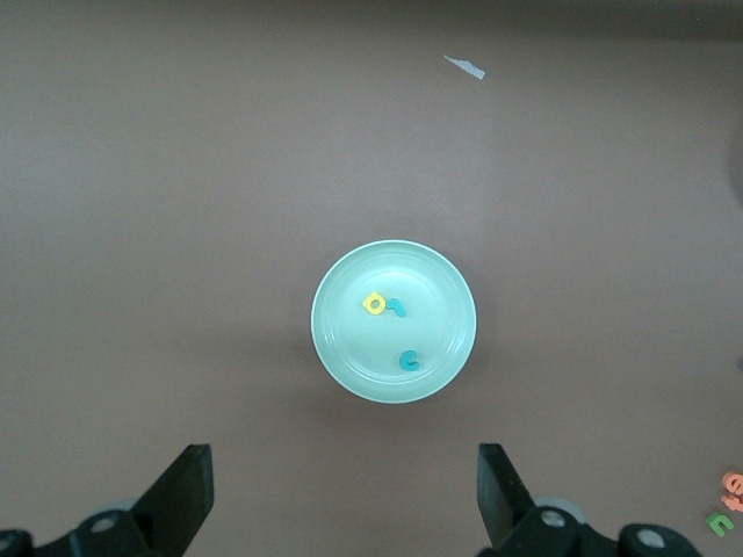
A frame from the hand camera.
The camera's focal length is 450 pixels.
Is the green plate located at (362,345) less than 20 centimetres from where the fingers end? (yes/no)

No

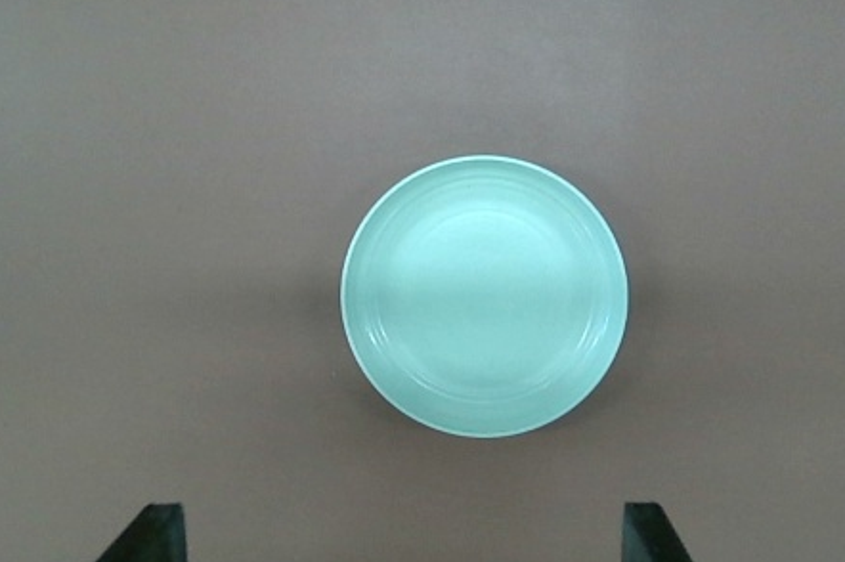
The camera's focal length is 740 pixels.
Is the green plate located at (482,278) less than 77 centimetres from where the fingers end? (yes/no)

Yes

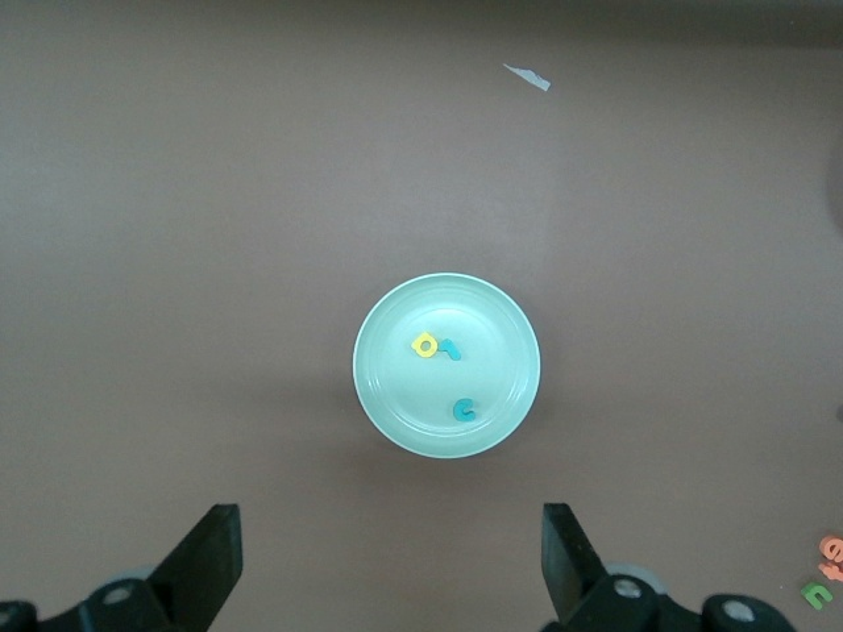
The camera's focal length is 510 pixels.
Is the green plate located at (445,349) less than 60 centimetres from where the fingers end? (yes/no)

Yes

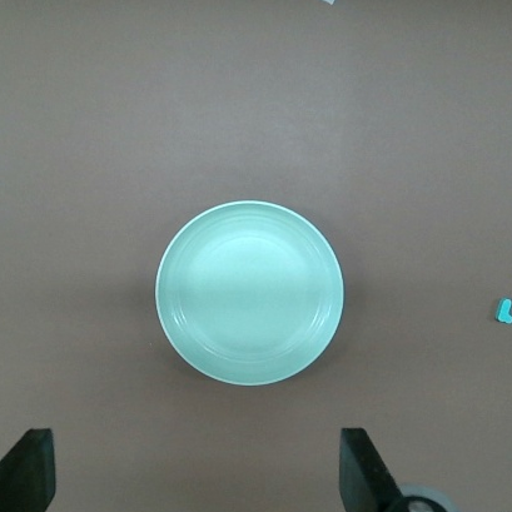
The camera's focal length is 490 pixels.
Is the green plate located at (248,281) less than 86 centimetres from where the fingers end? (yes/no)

Yes

